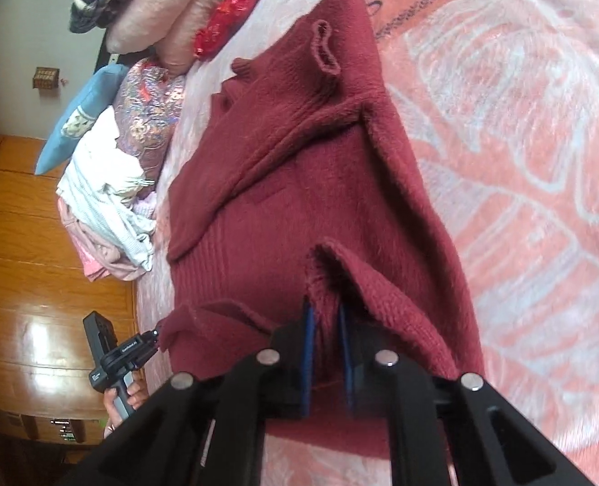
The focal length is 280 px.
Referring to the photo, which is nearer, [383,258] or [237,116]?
[383,258]

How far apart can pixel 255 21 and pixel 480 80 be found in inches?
18.33

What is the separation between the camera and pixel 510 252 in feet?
0.347

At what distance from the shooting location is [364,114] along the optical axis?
0.160 meters

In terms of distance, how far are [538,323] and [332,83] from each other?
0.662 ft

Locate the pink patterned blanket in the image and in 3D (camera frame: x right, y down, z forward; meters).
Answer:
[550,166], at (0.120, -0.037, 0.089)

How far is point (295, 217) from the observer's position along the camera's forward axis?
0.208 metres

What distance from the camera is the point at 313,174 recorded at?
19.6 centimetres

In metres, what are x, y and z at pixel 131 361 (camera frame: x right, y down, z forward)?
(-0.271, 0.187, 0.354)

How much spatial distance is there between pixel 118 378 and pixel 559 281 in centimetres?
48.5

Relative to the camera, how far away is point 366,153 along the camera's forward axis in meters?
0.161

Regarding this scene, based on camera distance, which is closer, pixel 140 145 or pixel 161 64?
pixel 140 145

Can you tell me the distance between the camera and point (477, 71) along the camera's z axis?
11.7 centimetres

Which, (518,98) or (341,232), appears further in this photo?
(341,232)

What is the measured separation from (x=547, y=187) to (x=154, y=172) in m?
0.844

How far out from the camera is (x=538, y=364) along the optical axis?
8.6cm

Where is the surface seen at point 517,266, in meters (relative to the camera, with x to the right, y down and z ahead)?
(0.103, 0.012, 0.102)

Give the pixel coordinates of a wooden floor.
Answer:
(28, 284)

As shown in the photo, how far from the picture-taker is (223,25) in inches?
18.56

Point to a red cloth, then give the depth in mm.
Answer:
(229, 17), 449 mm
